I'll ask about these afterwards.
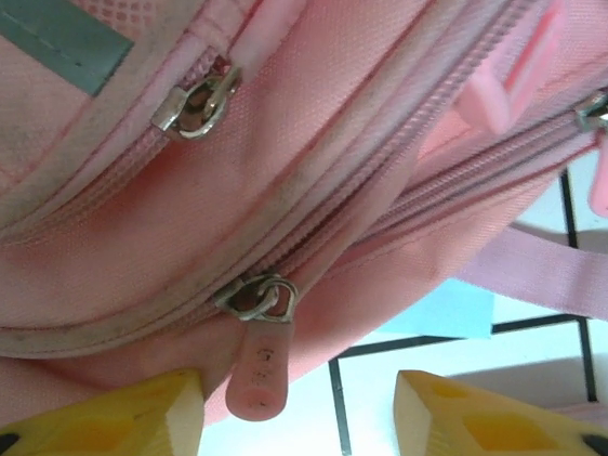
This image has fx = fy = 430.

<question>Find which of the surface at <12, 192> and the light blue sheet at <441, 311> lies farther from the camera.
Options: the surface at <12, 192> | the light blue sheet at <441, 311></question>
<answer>the light blue sheet at <441, 311></answer>
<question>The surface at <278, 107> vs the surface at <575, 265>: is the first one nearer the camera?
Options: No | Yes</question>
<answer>Yes</answer>
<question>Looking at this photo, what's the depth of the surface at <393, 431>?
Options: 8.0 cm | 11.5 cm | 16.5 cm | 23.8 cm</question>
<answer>16.5 cm</answer>
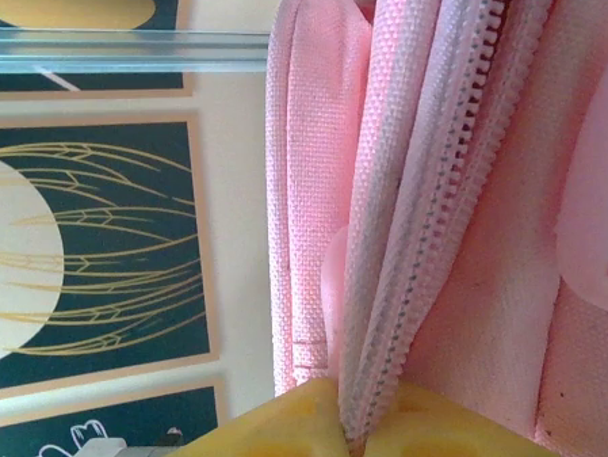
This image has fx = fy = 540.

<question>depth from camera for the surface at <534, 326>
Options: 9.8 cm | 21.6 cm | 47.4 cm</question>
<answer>9.8 cm</answer>
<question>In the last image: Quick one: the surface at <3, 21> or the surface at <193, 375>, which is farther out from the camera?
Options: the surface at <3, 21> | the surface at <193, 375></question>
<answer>the surface at <193, 375></answer>
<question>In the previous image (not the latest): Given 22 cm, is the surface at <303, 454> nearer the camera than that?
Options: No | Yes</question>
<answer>Yes</answer>
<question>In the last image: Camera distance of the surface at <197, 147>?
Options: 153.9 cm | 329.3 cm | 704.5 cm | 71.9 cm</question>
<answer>71.9 cm</answer>
